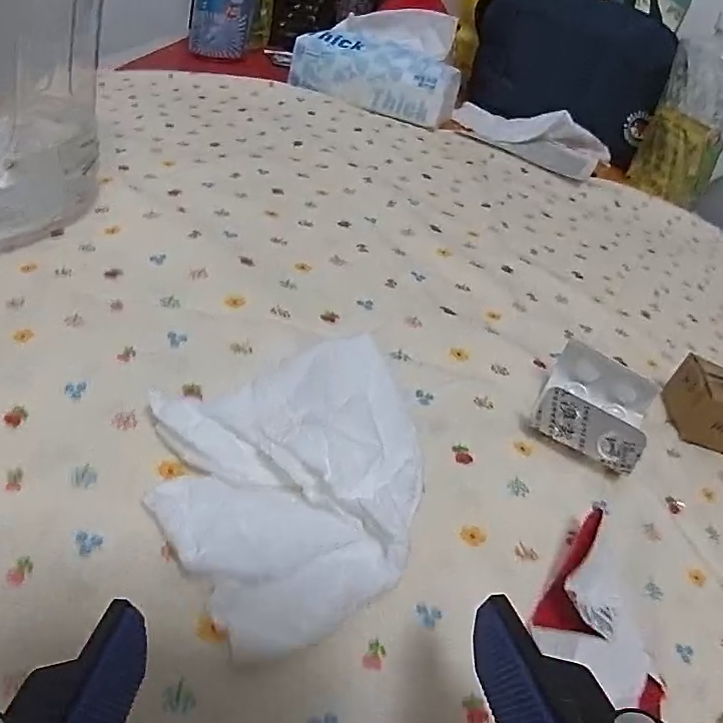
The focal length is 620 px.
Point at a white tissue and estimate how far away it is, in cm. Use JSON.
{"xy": [303, 503], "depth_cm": 15.9}
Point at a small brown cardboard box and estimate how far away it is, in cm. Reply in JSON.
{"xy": [715, 409], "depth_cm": 21.7}
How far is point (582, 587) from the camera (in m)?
0.158
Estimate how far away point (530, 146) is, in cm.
51.6
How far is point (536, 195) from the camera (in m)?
0.408
